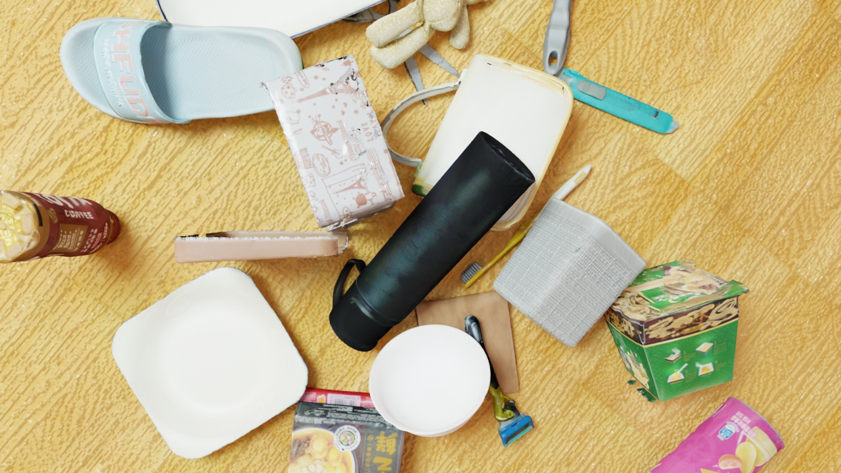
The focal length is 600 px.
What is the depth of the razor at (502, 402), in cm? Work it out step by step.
Edge pixels: (473, 315), (514, 441)
True size parallel to the image plane ~ 14.0 cm
Apparent size = sqrt((514 - 473)**2 + (441 - 315)**2) = 133 px
Depth = focal length * true size / apparent size = 600 * 14.0 / 133 = 63.2 cm
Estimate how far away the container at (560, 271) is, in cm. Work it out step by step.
Edge pixels: (603, 221), (525, 316)
True size parallel to the image plane ~ 12.5 cm
Apparent size = sqrt((603 - 525)**2 + (316 - 221)**2) = 123 px
Depth = focal length * true size / apparent size = 600 * 12.5 / 123 = 61.0 cm
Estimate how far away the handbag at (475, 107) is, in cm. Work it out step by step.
Edge pixels: (389, 112), (540, 186)
True size parallel to the image plane ~ 17.6 cm
Apparent size = sqrt((540 - 389)**2 + (186 - 112)**2) = 168 px
Depth = focal length * true size / apparent size = 600 * 17.6 / 168 = 62.9 cm
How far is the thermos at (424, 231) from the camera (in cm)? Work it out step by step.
Edge pixels: (512, 152), (333, 331)
True size parallel to the image plane ~ 24.6 cm
Apparent size = sqrt((512 - 333)**2 + (331 - 152)**2) = 253 px
Depth = focal length * true size / apparent size = 600 * 24.6 / 253 = 58.3 cm
